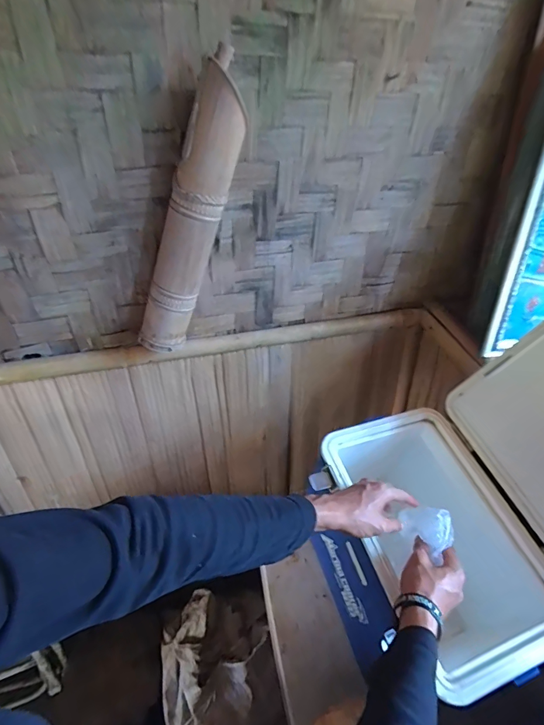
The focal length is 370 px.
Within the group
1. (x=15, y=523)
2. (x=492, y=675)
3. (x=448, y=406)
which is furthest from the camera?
(x=448, y=406)

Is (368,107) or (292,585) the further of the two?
(292,585)

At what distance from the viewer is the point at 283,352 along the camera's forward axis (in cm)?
81.0

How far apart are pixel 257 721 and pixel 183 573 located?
88.7cm

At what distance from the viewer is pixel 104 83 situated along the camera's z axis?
486mm

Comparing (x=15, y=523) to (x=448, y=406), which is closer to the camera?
(x=15, y=523)

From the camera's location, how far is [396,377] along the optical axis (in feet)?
2.98

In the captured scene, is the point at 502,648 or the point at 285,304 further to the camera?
the point at 285,304

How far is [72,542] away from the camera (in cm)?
29.3

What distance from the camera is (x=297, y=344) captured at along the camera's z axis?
31.89 inches

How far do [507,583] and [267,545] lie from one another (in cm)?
53.5

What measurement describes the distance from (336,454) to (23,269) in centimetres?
58.5

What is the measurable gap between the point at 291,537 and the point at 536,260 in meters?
0.62

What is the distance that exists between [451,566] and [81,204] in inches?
28.27

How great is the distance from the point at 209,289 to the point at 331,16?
1.415 ft

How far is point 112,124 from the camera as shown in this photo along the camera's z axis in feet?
1.62

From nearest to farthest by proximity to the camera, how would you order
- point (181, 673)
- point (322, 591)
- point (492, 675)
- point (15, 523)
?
1. point (15, 523)
2. point (492, 675)
3. point (322, 591)
4. point (181, 673)

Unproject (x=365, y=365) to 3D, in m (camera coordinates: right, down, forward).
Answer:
(0.221, 0.008, 0.886)

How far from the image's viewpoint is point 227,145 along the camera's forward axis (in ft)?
1.62

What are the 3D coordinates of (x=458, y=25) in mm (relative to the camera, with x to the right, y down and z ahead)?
(278, -503, 558)

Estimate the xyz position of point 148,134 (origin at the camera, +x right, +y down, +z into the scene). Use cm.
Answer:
(-17.3, -32.0, 52.4)

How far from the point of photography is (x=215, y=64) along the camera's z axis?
0.45 metres

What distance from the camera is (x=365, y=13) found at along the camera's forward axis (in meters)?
0.52
